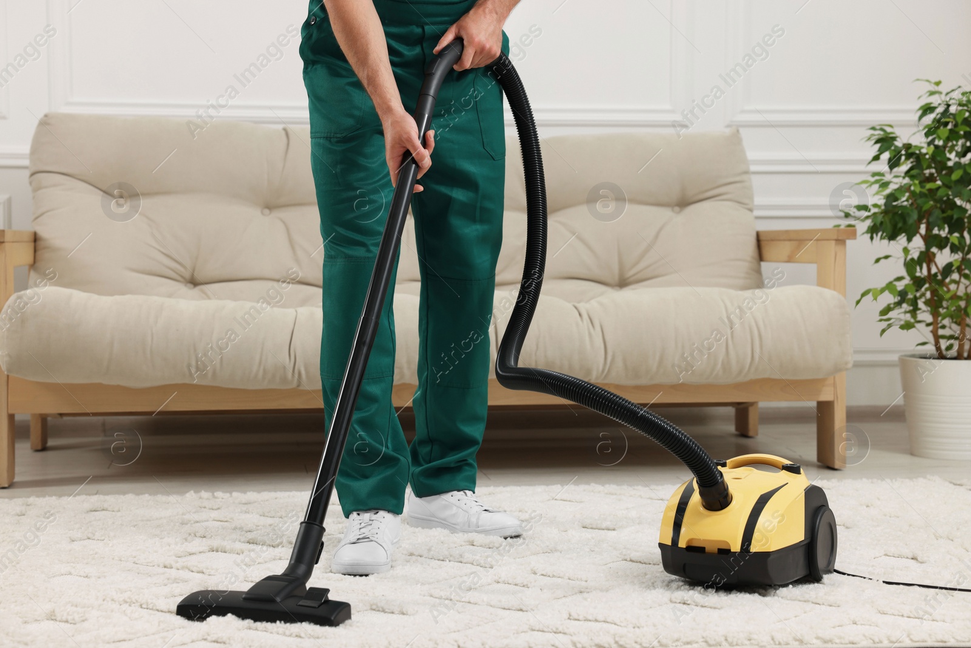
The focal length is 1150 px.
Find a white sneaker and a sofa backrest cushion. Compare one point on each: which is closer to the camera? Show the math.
White sneaker: pixel (460, 515), depth ≈ 218.8 cm
Sofa backrest cushion: pixel (275, 223), depth ≈ 332.4 cm
Compare the depths: 218.8 < 332.4
Answer: white sneaker
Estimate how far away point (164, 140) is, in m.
3.255
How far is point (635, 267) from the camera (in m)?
3.356
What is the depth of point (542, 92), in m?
3.689
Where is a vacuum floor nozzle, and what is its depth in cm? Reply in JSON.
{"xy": [265, 608], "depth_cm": 168.5}
